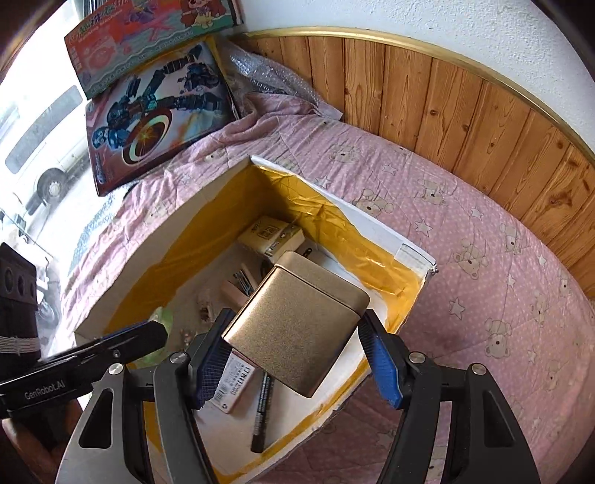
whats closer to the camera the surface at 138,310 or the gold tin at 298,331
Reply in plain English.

That would be the gold tin at 298,331.

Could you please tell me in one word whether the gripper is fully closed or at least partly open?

Open

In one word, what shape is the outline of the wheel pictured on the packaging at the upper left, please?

Round

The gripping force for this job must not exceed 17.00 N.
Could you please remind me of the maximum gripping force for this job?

The maximum gripping force for this job is 17.00 N.

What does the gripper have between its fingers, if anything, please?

A gold-coloured metal tin

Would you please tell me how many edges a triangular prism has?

A triangular prism has nine edges.

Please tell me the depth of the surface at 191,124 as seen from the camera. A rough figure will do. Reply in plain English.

44cm.

